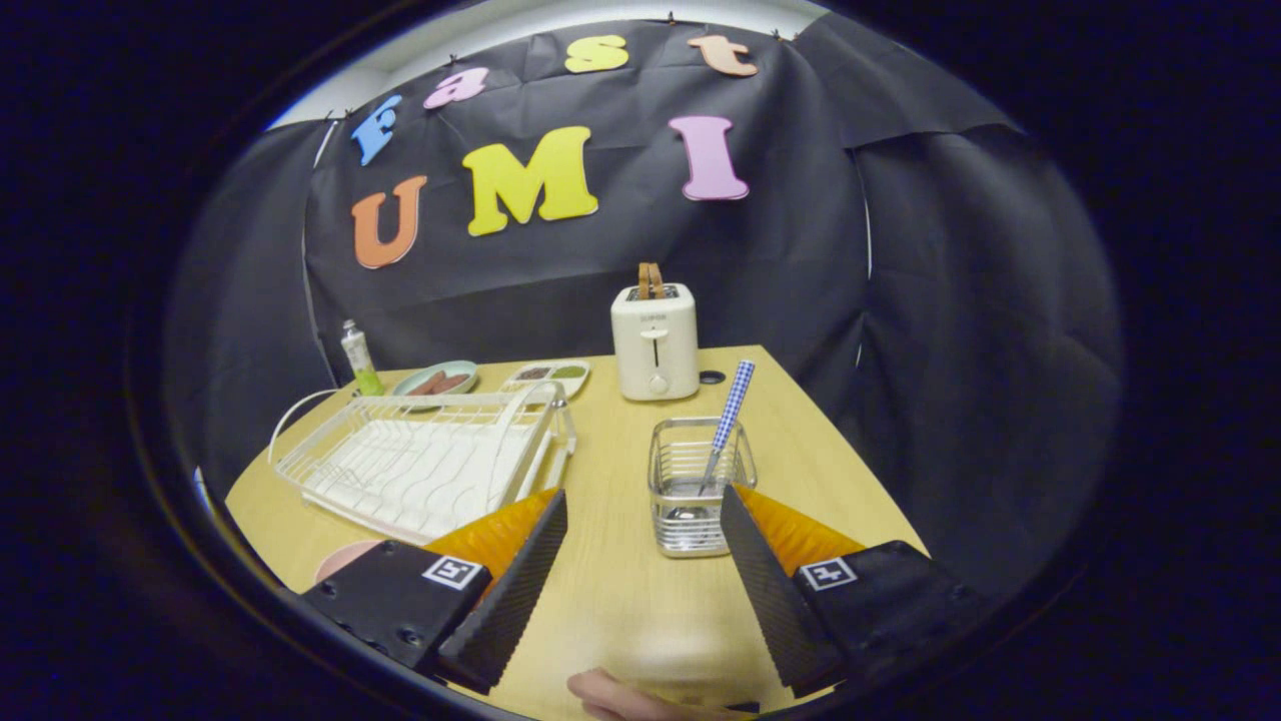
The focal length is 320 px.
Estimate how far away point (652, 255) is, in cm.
66.8
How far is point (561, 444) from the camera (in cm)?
38.4
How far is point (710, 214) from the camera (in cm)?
63.1
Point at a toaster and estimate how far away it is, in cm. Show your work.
Location: (656, 328)
Endpoints: (614, 345), (697, 338)
Apparent span = sqrt((697 - 614)^2 + (345 - 338)^2) = 83 px
Actual span ≈ 11.2 cm
Depth = focal length * actual span / apparent span = 320 * 11.2 / 83 = 43.2 cm
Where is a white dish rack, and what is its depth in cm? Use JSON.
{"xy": [415, 462], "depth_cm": 32.3}
